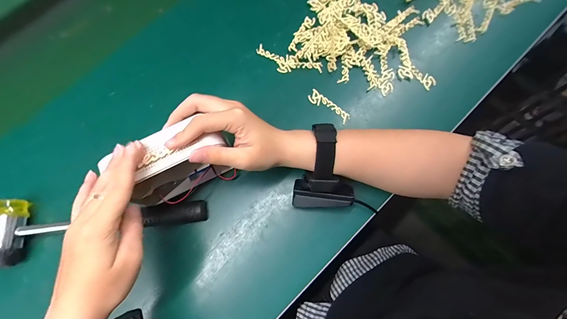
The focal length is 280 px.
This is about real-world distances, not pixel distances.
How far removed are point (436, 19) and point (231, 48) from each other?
31.6 cm

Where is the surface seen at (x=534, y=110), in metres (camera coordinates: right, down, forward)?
(0.405, -0.079, 0.443)

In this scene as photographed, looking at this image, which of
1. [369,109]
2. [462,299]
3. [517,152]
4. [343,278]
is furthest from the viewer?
[343,278]

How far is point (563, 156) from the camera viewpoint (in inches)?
9.01

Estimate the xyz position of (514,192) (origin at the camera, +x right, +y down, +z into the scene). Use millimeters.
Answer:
(204, 29, 243)

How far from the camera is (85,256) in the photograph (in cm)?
21.7

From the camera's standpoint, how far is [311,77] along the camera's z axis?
0.399 meters

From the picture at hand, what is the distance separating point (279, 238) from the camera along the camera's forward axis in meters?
0.340

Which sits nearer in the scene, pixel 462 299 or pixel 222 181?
pixel 462 299

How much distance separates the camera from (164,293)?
0.360 m

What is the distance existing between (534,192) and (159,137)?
0.344 m

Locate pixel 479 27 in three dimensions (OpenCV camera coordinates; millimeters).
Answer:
(296, -198, 415)

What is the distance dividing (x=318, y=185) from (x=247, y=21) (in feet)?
0.961

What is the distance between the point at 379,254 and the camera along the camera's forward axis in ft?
1.460

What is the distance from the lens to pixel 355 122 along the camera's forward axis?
374 mm

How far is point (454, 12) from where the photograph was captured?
0.418 m

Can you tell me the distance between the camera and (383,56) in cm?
39.8

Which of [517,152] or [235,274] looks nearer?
[517,152]

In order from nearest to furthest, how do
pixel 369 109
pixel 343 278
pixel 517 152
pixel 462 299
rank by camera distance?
pixel 462 299 → pixel 517 152 → pixel 369 109 → pixel 343 278

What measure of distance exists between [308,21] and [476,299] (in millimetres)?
392

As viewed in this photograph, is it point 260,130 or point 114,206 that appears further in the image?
point 260,130

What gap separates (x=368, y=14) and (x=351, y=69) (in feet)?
0.319

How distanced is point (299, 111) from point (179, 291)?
291 mm
